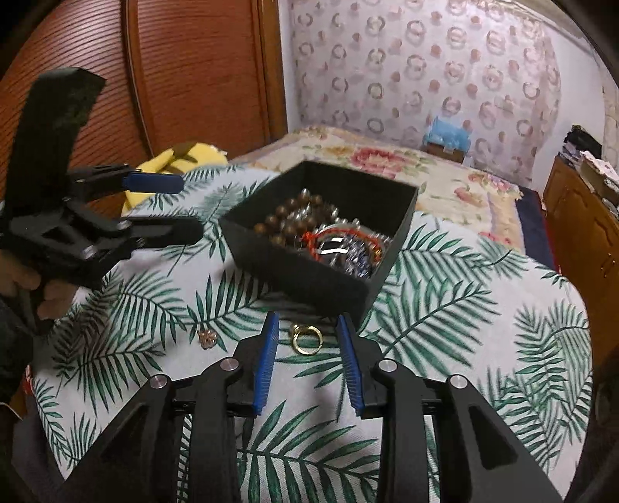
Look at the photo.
In this image, the depth of the yellow plush toy located at (181, 158) is roughly sixty-three centimetres.
Relative to the camera, the spot at pixel (120, 295) sits at a depth of twenty centimetres.
From the lens, the spot at pixel (184, 317) is about eighteen centimetres away.
From the black open box located at (293, 271) to the palm-leaf cloth located at (464, 309) it is fifteen centimetres.
